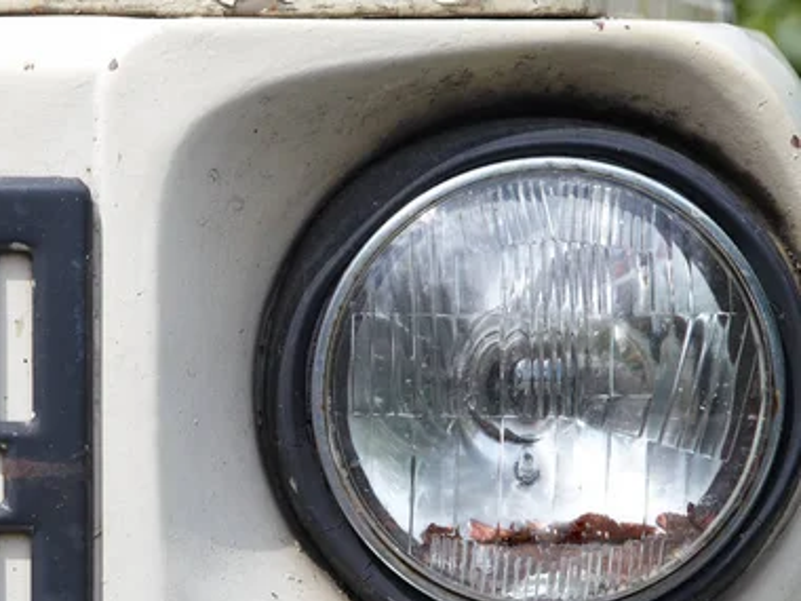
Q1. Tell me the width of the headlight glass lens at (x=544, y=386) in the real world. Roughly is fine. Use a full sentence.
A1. The real-world width of the headlight glass lens at (x=544, y=386) is close to 17 cm.

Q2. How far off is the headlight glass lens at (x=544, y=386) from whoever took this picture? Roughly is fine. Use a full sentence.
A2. The distance between the lens and the headlight glass lens at (x=544, y=386) is 96 cm.

